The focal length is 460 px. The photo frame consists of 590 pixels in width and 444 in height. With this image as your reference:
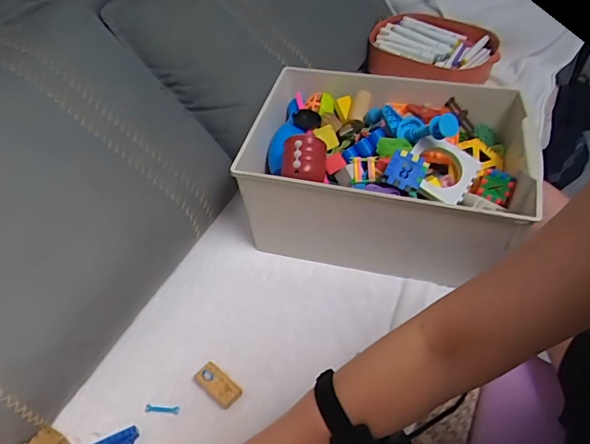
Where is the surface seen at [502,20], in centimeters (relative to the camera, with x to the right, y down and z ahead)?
(47.1, -45.6, 104.8)

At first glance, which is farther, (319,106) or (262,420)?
(319,106)

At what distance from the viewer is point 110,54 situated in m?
0.800

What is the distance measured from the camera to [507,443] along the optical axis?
23.17 inches

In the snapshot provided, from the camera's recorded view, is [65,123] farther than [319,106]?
No

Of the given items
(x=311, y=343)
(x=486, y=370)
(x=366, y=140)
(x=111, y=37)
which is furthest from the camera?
(x=111, y=37)

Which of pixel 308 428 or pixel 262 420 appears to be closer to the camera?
pixel 308 428

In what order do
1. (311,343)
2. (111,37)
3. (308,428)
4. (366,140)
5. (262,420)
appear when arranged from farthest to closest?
(111,37) > (366,140) > (311,343) > (262,420) > (308,428)

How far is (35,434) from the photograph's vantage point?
52.4cm

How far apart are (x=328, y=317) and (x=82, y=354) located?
1.074 feet

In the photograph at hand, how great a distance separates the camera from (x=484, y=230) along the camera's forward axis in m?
0.576

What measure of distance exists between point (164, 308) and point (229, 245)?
140 mm

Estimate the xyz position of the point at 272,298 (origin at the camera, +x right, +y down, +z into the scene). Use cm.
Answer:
(-3.3, 11.3, 68.5)

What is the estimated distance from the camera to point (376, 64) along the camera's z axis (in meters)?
0.938

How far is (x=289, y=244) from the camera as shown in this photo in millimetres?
715

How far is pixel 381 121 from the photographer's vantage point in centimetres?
73.2

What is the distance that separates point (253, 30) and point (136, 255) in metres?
0.450

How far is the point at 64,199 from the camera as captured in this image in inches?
26.22

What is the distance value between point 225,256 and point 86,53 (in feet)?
1.395

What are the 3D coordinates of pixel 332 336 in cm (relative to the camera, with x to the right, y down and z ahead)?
(5.2, 15.8, 63.8)

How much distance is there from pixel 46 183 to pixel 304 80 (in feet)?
1.423

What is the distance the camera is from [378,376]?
39.5cm

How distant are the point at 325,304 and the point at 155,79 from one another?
1.670 feet
